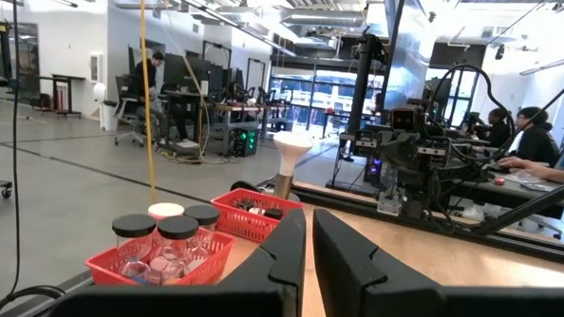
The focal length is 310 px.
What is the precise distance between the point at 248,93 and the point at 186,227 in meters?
4.908

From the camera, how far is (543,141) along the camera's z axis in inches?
110.78

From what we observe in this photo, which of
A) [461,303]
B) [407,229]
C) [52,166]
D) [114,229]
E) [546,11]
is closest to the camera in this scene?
[461,303]

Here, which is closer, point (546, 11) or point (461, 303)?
point (461, 303)

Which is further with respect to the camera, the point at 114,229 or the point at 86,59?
the point at 86,59

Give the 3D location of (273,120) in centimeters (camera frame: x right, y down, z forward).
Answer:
(-14.2, -66.2, 535.4)

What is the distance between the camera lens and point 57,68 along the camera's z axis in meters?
5.596

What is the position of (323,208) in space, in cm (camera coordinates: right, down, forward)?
(10.5, 12.7, 78.2)

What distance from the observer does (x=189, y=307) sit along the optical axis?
0.117 feet

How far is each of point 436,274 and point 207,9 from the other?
566.4cm

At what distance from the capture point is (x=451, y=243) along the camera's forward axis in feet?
2.171

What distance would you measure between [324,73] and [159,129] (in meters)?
2.766

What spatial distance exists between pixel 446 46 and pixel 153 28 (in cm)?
486.5

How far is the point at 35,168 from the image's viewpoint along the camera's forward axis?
126.74 inches

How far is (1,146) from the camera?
377.7cm

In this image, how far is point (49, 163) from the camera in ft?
11.196

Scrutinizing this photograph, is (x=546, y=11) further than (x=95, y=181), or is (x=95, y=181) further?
(x=546, y=11)

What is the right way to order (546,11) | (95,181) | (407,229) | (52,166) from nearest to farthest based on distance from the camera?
(407,229)
(95,181)
(52,166)
(546,11)

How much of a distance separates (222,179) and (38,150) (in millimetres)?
2404

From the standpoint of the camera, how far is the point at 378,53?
1.224 metres

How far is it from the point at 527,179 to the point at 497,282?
2.470ft

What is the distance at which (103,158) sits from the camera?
3863mm

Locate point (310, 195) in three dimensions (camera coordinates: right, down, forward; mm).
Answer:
(76, 99, 808)
